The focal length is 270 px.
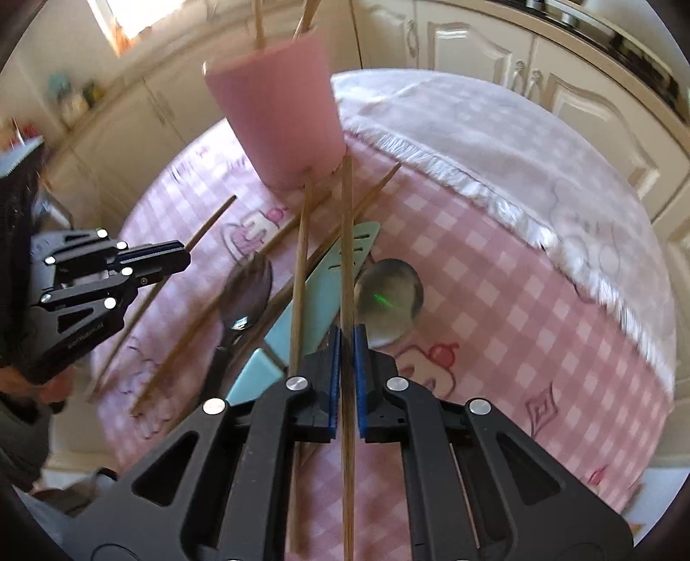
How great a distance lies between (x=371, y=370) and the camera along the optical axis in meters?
0.089

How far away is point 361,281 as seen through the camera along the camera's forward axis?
147 millimetres

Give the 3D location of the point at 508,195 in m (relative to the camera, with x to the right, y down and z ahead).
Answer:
(0.115, -0.050, 0.160)

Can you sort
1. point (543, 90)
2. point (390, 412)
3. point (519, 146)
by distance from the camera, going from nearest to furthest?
point (390, 412), point (519, 146), point (543, 90)

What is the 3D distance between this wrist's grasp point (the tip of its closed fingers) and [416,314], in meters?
0.039

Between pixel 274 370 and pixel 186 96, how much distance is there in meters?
1.088

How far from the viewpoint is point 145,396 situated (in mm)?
139

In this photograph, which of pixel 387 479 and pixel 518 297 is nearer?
pixel 387 479

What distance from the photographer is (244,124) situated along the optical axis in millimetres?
147

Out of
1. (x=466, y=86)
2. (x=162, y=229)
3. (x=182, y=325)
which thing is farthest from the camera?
(x=466, y=86)

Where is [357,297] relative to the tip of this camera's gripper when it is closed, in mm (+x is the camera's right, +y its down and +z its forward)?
(4, -20, 12)

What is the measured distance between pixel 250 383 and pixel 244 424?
7.2cm

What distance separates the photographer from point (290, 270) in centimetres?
16.5

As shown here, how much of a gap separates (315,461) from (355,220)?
0.148 metres

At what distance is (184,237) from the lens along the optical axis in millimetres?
196

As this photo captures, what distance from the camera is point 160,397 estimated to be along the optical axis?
0.137 m

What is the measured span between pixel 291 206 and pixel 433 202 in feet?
0.330

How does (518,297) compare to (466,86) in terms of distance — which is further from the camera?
(466,86)

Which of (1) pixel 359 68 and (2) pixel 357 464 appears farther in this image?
(1) pixel 359 68

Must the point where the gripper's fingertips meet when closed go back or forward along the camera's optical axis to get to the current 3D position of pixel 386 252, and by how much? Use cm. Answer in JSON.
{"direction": "forward", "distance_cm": 3.1}

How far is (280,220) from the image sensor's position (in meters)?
0.185

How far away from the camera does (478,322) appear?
13.2 centimetres

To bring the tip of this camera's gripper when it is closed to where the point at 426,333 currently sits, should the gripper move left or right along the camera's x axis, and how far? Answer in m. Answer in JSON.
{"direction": "right", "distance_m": 0.041}

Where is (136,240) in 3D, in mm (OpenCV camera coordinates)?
(-217, -26, 210)

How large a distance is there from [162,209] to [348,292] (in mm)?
220

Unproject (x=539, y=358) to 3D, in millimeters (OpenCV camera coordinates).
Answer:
(109, 52, 115)

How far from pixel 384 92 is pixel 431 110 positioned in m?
0.059
